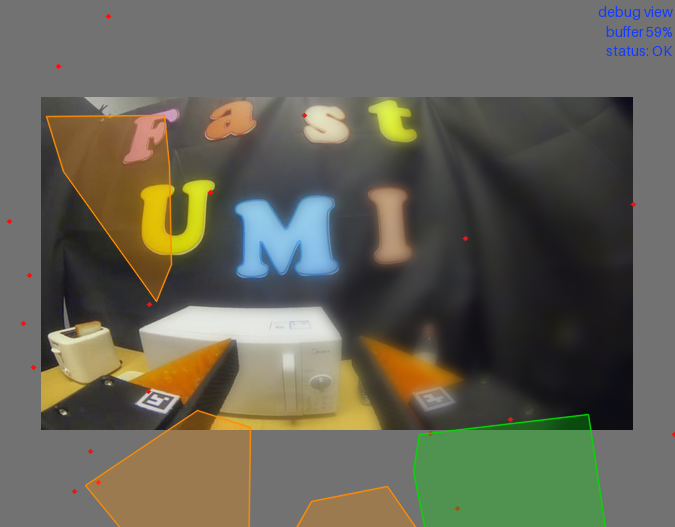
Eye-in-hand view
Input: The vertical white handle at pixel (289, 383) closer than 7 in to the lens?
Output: No
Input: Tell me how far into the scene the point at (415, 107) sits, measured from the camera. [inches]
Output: 34.5
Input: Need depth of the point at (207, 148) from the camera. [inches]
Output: 29.8
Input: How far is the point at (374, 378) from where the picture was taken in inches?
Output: 4.5
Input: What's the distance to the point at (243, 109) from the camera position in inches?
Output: 30.9
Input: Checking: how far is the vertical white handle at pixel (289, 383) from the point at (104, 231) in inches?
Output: 37.0
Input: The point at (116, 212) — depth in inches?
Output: 25.6
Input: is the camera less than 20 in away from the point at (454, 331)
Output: No
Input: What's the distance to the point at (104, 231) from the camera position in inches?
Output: 24.7
